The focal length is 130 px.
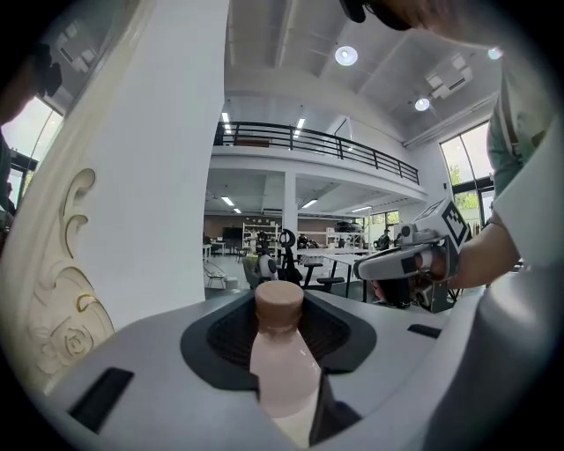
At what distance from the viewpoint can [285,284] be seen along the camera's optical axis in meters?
0.100

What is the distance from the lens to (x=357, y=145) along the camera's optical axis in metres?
2.518

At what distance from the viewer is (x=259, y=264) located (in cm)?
143.4

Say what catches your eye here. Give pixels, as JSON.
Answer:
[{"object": "small pale-pink bottle", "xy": [282, 357]}]

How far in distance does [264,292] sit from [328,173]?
2612 millimetres

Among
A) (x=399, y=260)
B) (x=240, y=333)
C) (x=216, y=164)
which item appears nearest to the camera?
(x=240, y=333)

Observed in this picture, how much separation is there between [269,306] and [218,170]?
8.498ft

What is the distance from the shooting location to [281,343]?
0.091 meters

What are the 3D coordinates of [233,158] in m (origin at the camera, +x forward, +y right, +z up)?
(2.112, -0.849, 1.157)

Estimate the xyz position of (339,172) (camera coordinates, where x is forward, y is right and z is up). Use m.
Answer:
(2.375, 1.112, 1.012)

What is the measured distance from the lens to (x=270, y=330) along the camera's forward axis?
89 millimetres

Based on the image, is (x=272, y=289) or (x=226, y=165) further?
(x=226, y=165)

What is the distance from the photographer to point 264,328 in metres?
0.089

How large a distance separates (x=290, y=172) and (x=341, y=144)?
1444mm

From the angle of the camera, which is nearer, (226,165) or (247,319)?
(247,319)

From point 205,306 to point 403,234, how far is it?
26.8 cm

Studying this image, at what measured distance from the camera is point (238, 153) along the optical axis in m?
2.060

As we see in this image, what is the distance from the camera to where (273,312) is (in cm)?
8.3
